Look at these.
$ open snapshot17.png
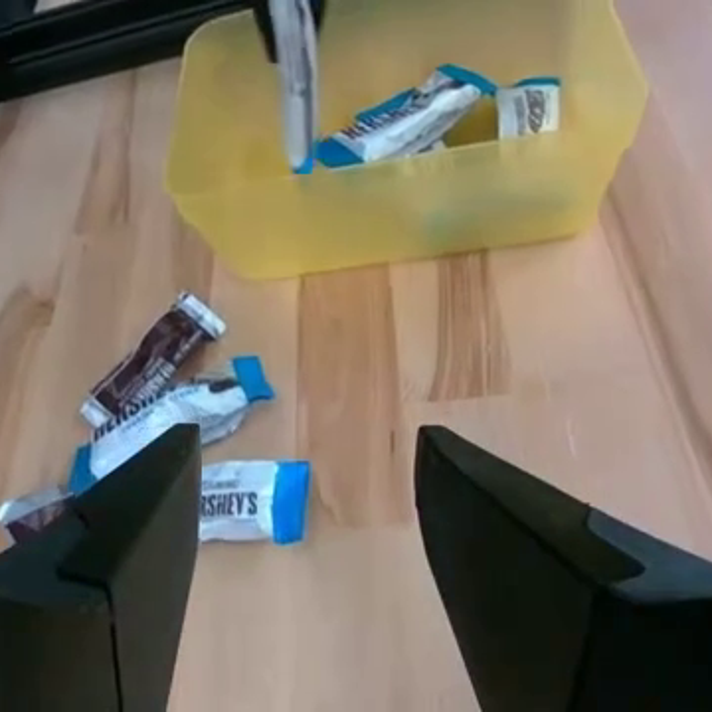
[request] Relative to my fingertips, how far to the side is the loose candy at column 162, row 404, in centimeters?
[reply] left by 5.1
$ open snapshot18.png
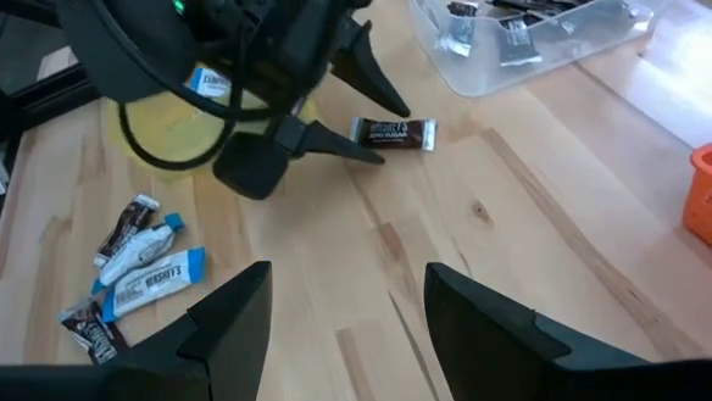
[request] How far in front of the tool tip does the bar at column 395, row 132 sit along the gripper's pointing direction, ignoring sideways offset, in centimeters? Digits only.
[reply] 23.8
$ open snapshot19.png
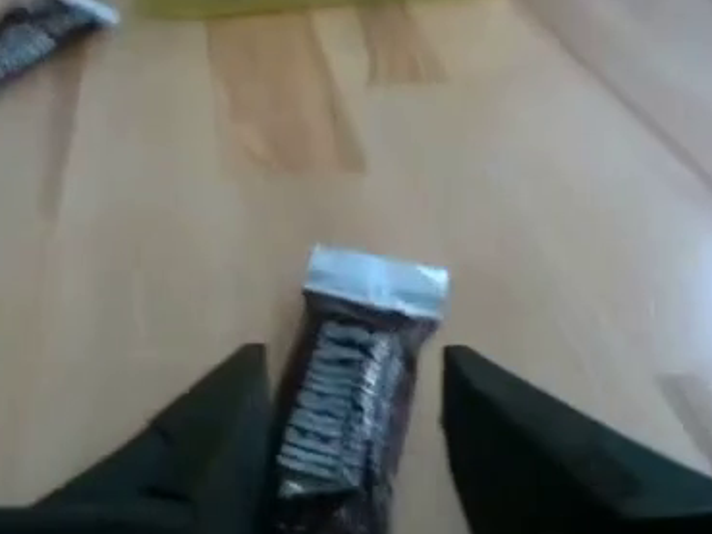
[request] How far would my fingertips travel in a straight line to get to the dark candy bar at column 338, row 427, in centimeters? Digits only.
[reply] 1.2
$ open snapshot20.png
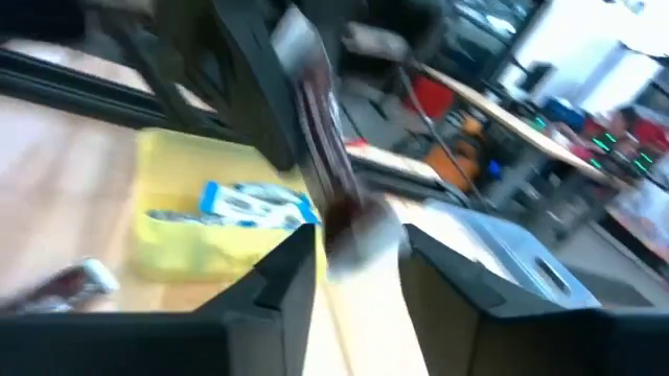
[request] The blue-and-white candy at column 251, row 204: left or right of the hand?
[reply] left
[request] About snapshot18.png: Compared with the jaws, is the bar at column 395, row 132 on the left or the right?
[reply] right
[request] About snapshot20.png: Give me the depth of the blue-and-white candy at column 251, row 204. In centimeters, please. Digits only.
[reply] 34.0
